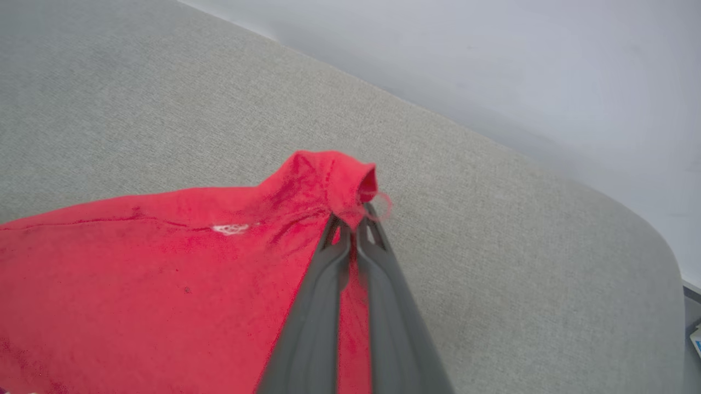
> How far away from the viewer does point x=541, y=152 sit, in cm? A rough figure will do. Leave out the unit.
47
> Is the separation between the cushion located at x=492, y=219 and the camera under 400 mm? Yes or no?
Yes.
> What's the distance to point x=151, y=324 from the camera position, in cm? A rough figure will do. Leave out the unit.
17
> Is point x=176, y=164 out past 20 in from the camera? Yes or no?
No.
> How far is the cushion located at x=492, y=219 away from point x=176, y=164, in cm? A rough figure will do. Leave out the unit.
31
